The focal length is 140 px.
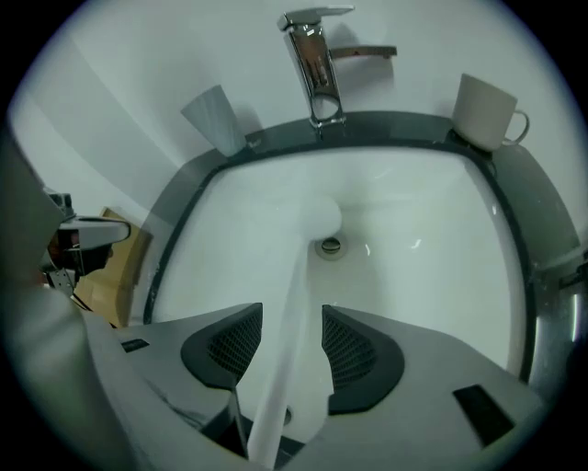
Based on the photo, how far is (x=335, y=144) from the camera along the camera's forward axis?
169mm

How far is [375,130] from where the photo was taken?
15.9 cm

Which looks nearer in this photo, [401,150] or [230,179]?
[401,150]

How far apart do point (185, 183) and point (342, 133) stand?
0.357 metres

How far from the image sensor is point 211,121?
16.7cm

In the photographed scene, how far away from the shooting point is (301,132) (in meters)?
0.203

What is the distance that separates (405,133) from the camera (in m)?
0.140

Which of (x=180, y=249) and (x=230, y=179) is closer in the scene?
(x=180, y=249)

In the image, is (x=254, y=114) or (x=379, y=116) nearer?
(x=379, y=116)

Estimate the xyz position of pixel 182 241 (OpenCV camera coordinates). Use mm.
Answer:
(-183, 11, 190)

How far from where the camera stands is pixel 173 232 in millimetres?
194

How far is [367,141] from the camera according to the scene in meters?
0.155

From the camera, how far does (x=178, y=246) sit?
18.7 centimetres

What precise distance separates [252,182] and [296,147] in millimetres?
95

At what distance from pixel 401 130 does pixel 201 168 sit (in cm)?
40.3

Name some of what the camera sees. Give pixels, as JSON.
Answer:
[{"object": "handle", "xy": [297, 303]}]

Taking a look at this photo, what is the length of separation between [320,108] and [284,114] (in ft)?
0.353

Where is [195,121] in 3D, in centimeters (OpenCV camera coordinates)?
(-16.1, -18.3, 15.8)
